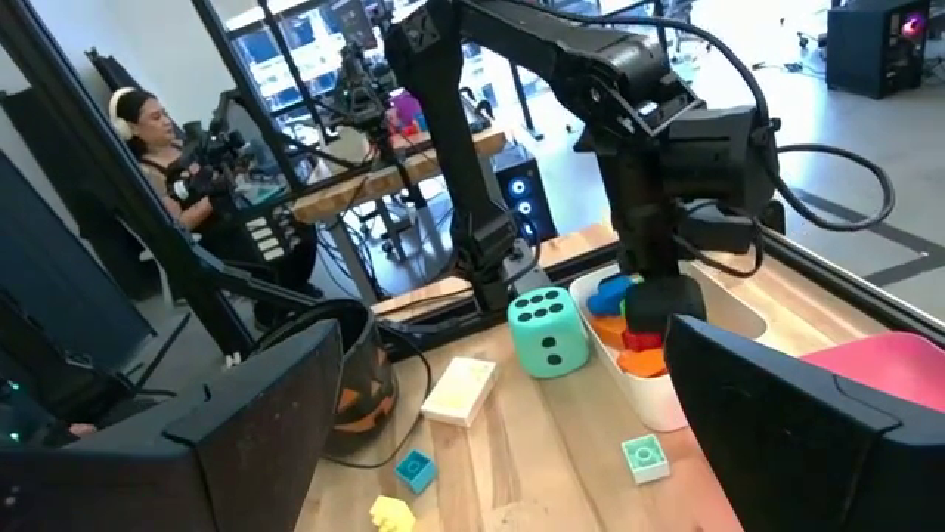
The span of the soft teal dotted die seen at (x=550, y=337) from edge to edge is 8.0 cm.
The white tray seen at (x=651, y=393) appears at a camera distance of 44.2 cm.
